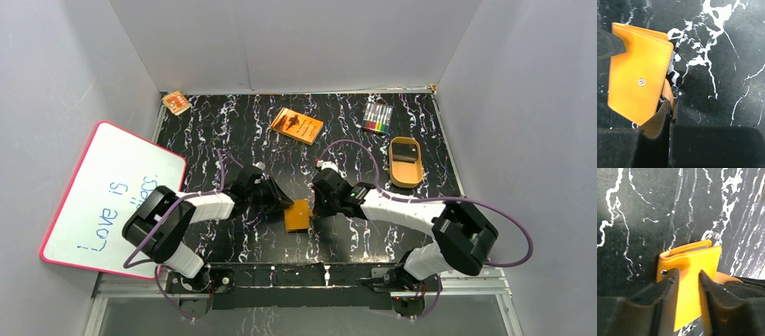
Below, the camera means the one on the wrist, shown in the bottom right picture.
Query: How far are the fingers' ends from the orange cover seen at column 690, row 262? Give it in cm. Reply in plain English.
Result: 0.9 centimeters.
